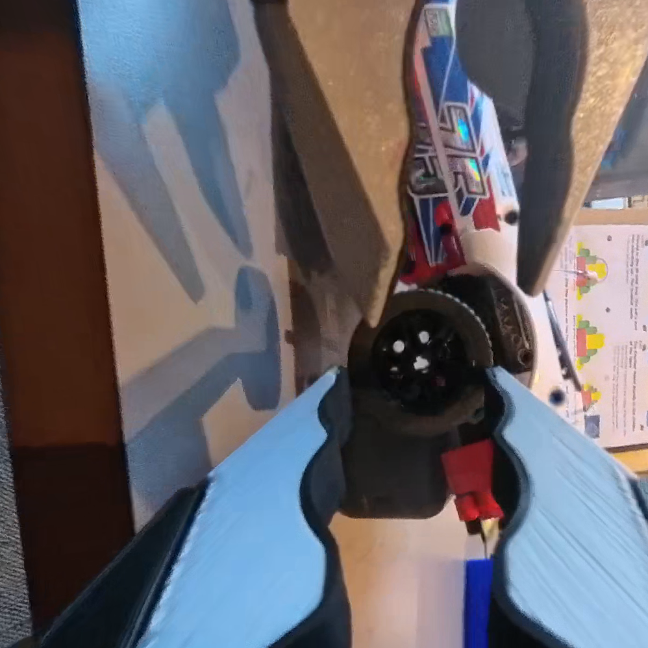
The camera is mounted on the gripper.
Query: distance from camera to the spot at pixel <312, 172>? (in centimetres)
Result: 10.9 cm
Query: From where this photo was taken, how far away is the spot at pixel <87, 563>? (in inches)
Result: 4.7 in
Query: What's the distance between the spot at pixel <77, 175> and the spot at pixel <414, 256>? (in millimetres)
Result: 101 mm
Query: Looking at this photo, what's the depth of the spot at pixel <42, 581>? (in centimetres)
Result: 12.5 cm
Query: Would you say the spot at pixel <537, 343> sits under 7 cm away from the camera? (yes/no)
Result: No
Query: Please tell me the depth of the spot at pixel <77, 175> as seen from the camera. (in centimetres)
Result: 12.9 cm
